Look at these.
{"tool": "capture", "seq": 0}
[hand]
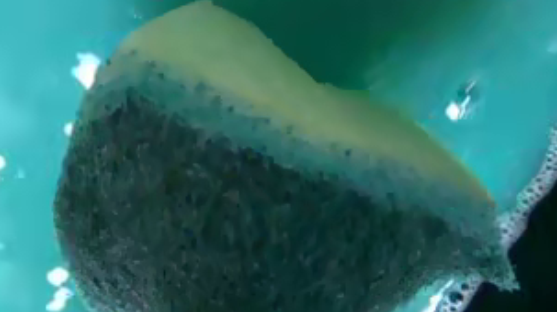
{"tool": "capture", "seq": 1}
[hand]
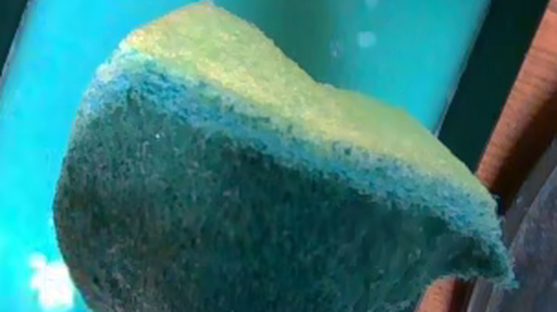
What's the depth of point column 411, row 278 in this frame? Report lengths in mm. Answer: 84 mm or so.
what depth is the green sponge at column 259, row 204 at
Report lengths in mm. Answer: 76 mm or so.
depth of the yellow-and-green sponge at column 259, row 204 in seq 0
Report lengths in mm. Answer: The camera is 77 mm from the yellow-and-green sponge at column 259, row 204 in seq 0.
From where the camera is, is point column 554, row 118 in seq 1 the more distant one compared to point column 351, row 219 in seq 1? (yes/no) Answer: yes
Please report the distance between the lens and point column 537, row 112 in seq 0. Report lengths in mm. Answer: Estimated at 117 mm.
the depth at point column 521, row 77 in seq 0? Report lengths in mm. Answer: Estimated at 114 mm.
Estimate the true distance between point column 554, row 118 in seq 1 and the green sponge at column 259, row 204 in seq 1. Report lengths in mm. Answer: 216 mm or so.
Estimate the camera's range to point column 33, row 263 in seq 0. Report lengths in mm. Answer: Maybe 131 mm.
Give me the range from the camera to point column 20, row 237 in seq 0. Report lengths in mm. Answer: 128 mm, roughly.
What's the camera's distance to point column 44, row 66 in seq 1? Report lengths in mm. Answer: That's 235 mm.
